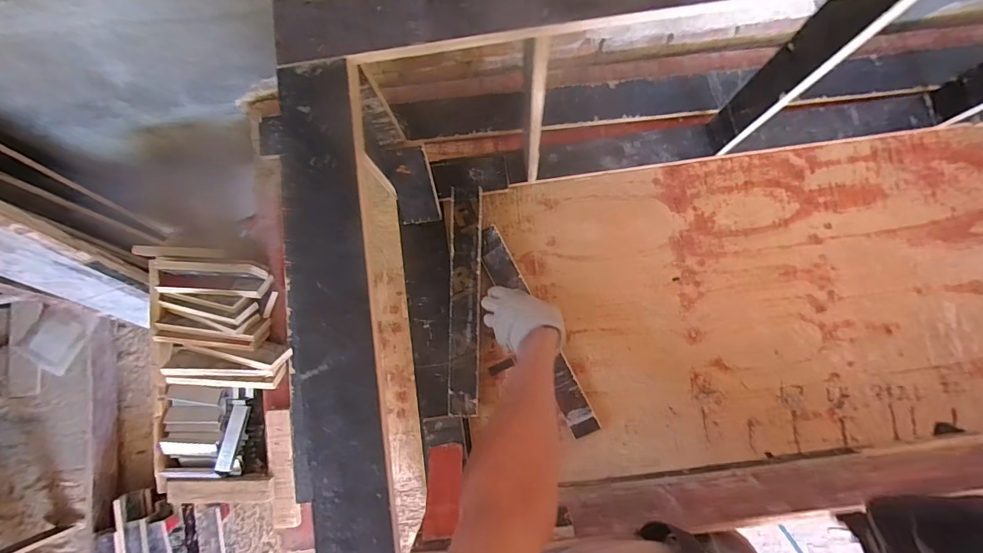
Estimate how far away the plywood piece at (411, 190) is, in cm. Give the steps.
Edges: (403, 146), (425, 223)
Actual span ≈ 12.7 cm
Span in pixels = √((425 - 403)² + (223 - 146)²) = 80 px
Focal length ≈ 420 px
Distance = focal length × actual span / span in pixels = 420 × 12.7 / 80 = 66.7 cm
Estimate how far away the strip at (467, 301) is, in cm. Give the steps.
Edges: (465, 187), (464, 416)
Actual span ≈ 37.7 cm
Span in pixels = √((465 - 464)² + (416 - 187)²) = 229 px
Distance = focal length × actual span / span in pixels = 420 × 37.7 / 229 = 69.1 cm
